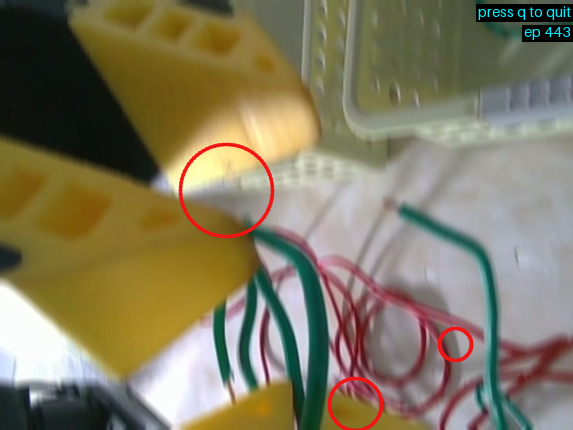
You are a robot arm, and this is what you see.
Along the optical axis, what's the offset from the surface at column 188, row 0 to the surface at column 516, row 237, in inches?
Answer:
4.6 inches
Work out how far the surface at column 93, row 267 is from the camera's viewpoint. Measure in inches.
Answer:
2.9 inches
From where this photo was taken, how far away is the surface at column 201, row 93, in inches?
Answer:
4.5 inches
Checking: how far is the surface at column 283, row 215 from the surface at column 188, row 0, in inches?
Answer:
9.7 inches
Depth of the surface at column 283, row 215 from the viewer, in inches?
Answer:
14.3 inches
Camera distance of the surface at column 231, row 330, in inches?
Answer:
15.3 inches
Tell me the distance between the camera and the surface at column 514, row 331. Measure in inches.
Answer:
9.2 inches
